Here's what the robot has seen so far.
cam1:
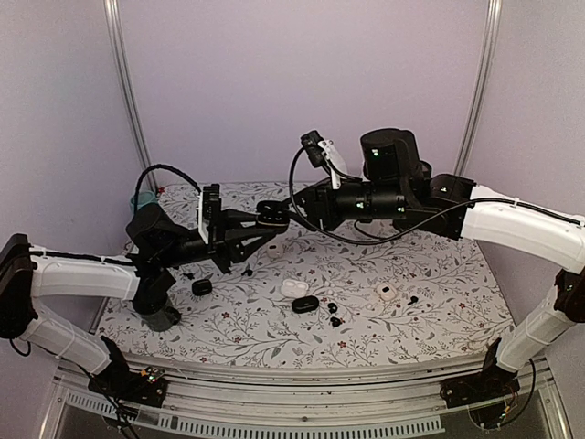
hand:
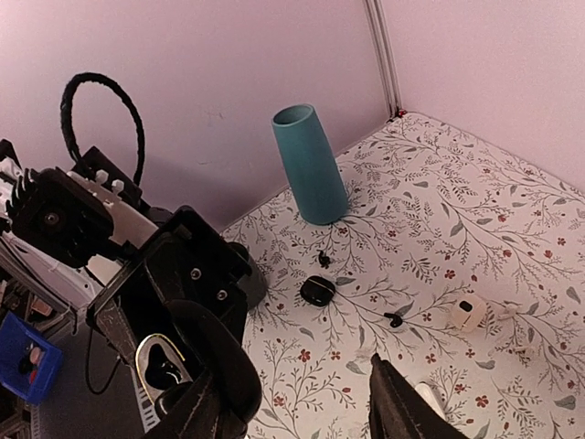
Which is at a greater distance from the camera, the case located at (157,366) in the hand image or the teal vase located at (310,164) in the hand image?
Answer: teal vase
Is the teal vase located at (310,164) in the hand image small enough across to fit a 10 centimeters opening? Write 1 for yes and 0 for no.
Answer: 1
